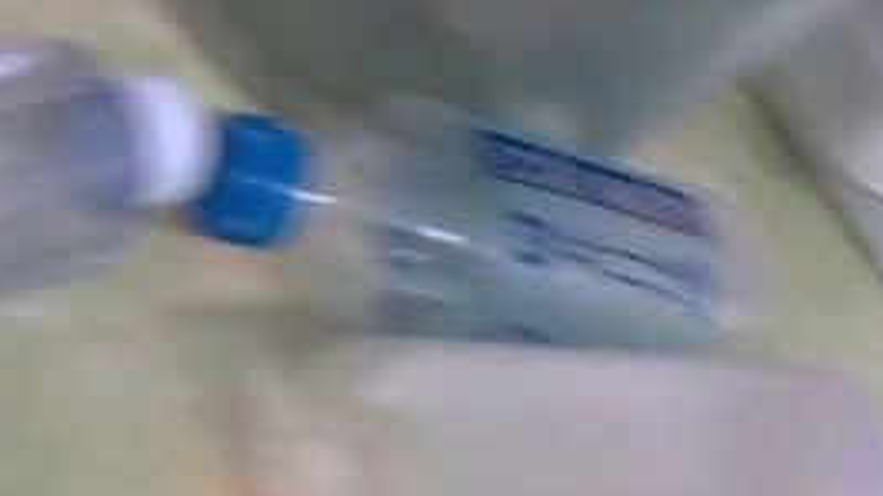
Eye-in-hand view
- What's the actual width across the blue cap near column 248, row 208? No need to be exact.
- 20 mm.
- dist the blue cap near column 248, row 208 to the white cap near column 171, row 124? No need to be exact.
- 27 mm.
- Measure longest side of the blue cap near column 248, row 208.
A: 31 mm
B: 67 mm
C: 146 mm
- A: 31 mm
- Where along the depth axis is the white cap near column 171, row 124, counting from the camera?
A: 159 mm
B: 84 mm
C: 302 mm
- C: 302 mm
